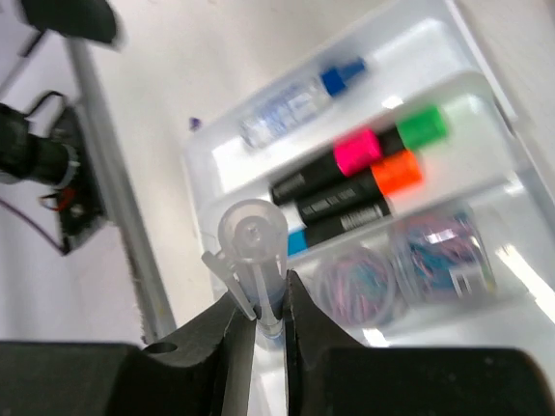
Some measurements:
> What is the maximum extent of the bottle at (296, 105)?
12.9 cm.
> Determine whether the bottle at (296, 105) is narrower than 9 cm. Yes or no?
Yes.
> What depth would a depth sensor at the camera report for the bottle at (296, 105)?
34.0 cm.
